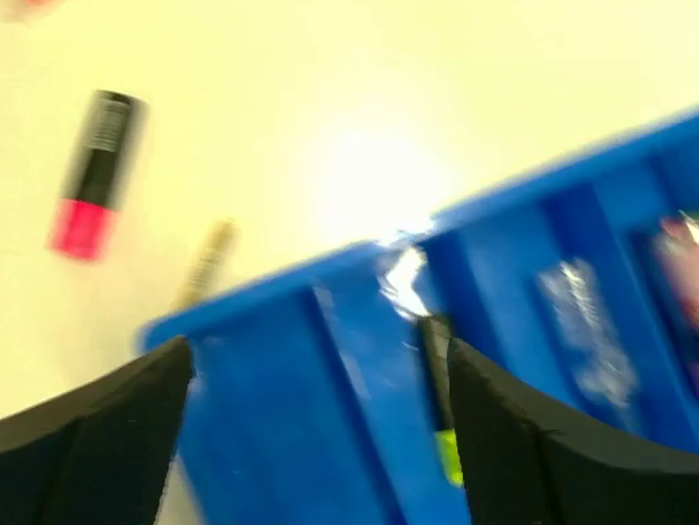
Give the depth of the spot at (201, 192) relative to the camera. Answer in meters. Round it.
The spot at (201, 192) sits about 0.34 m away.
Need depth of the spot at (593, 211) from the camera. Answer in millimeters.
I'd say 303 mm.
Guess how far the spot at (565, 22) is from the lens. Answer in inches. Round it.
Depth: 14 in.
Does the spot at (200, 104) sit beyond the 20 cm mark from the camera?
Yes.
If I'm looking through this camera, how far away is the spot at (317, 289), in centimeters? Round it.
The depth is 33 cm.
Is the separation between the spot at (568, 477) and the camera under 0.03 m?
No.
